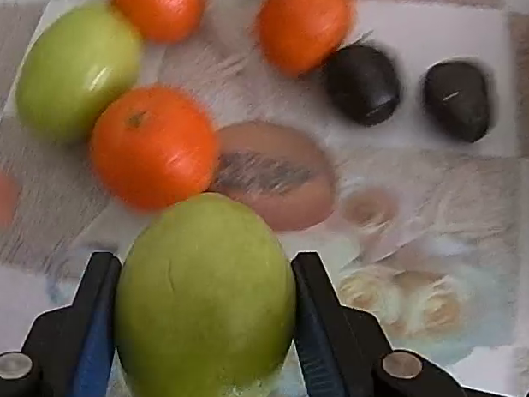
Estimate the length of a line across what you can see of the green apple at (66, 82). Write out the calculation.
Actual size: about 5.0 cm
Edge pixels: (27, 127), (124, 18)
Size in the image = sqrt((124 - 27)^2 + (127 - 18)^2) = 146 px
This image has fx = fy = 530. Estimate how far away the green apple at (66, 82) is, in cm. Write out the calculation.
Depth = focal length * actual size / size in the image = 530 * 5.0 / 146 = 18.2 cm
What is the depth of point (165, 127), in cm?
15.0
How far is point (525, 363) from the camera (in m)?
0.122
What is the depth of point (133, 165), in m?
0.150
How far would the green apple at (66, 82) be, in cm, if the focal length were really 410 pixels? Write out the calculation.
Depth = focal length * actual size / size in the image = 410 * 5.0 / 146 = 14.0 cm
